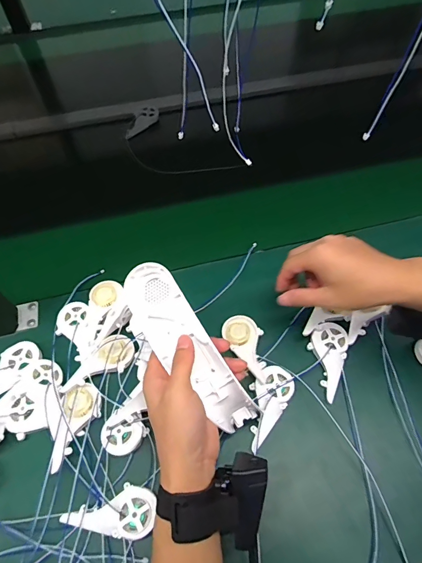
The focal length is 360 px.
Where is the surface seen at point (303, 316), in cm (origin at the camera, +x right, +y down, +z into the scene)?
(12.0, 4.5, 46.5)

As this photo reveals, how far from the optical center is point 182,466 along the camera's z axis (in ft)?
0.949

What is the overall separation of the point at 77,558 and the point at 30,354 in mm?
225

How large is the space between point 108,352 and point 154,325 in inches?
4.50

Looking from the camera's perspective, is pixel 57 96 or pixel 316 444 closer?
pixel 316 444

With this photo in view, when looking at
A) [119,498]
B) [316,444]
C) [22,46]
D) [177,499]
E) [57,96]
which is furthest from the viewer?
[57,96]

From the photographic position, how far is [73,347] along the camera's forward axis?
45.2 cm

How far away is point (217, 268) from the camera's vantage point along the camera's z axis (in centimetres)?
51.4

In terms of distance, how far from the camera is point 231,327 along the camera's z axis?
0.456 metres

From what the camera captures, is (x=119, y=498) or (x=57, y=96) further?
(x=57, y=96)

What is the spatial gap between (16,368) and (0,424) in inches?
2.60

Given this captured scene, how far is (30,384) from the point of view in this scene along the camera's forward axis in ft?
1.355

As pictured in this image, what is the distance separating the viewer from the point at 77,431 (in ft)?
1.319

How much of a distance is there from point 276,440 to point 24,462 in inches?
11.05

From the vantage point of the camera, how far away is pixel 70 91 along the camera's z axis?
1.151 metres

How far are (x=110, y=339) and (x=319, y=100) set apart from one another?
63.6cm

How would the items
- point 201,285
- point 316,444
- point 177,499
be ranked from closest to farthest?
point 177,499, point 316,444, point 201,285

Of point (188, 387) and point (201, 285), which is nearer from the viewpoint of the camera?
point (188, 387)

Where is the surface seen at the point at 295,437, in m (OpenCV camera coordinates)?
(0.094, 0.173, 0.400)

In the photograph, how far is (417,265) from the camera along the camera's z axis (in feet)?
1.182

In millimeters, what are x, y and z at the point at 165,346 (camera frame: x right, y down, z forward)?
(-45, 64, 356)

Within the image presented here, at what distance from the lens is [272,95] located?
76.6 cm

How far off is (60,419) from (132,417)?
3.15 inches
